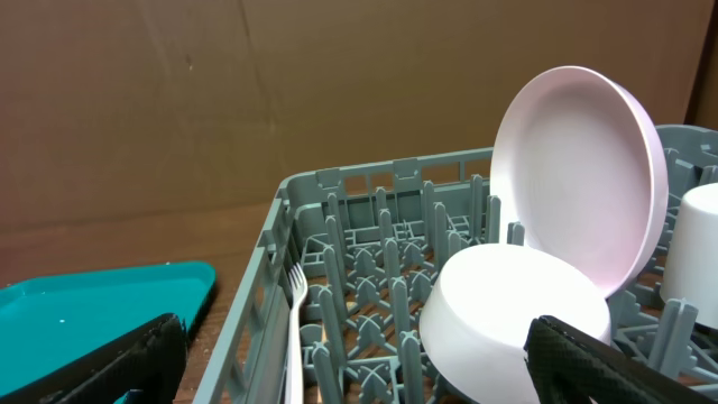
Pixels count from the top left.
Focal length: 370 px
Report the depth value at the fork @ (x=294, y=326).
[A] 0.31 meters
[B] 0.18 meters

A

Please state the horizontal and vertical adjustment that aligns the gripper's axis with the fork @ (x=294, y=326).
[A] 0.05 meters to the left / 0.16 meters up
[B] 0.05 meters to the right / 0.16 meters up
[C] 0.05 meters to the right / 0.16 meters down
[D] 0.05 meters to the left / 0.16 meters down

D

